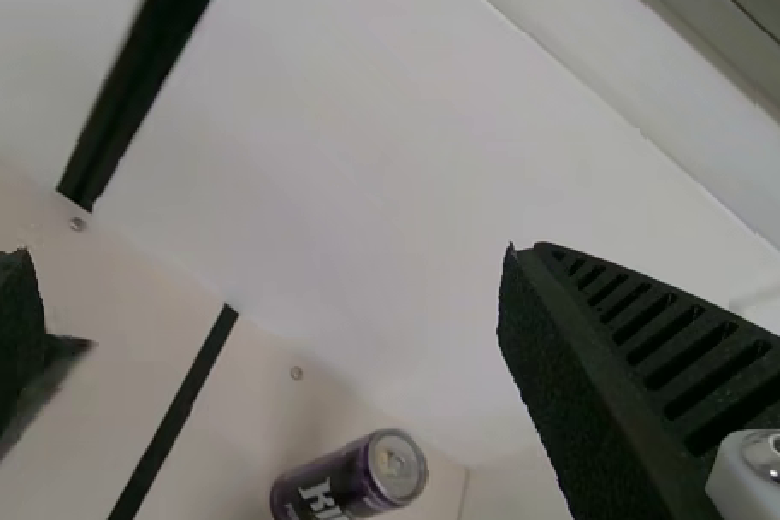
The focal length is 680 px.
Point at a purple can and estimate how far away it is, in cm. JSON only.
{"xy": [377, 472], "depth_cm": 48.8}
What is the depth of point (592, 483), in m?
0.079
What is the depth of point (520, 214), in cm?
48.4
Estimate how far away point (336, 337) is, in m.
0.647
